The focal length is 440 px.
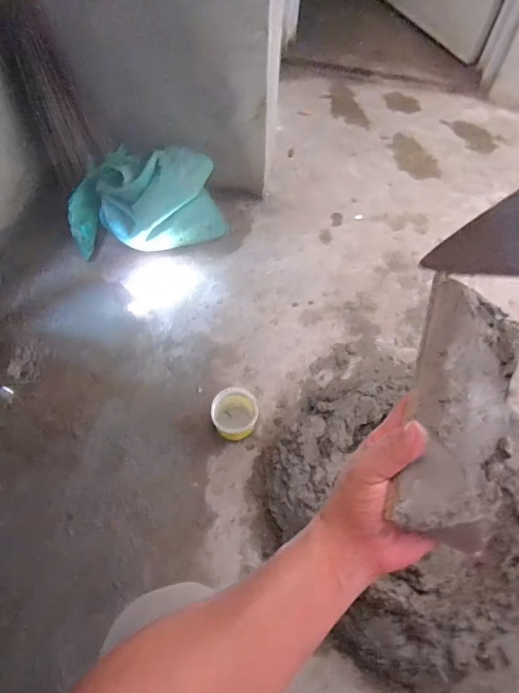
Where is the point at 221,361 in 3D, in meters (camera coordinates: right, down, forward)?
(-0.076, 0.031, 0.883)

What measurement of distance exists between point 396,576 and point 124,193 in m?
0.843

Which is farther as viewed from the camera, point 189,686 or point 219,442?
point 219,442

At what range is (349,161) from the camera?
1240 mm

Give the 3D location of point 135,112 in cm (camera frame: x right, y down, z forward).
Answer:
(-28.5, -53.5, 100.9)

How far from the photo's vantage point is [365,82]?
55.87 inches

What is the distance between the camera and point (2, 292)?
922 mm

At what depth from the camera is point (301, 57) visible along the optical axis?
4.748 feet

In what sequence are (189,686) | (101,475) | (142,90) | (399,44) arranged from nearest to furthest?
(189,686) < (101,475) < (142,90) < (399,44)

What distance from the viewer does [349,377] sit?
86.5 cm

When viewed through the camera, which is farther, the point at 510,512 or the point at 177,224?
the point at 177,224

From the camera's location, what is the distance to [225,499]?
29.24 inches

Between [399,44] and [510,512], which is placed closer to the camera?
[510,512]

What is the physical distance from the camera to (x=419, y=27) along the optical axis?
5.138ft

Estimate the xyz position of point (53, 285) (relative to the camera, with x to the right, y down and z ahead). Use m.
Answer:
(-0.451, -0.133, 0.963)

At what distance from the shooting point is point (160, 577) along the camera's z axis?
66.0 centimetres

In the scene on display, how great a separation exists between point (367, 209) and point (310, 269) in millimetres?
250

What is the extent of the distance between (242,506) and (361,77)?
138.5 cm

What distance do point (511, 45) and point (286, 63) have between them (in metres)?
0.664

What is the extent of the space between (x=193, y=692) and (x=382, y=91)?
158.5 cm

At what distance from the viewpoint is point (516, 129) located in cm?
130.9

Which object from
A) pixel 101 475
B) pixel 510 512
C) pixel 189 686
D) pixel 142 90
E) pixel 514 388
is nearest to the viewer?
pixel 189 686

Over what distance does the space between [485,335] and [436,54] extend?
1.583m
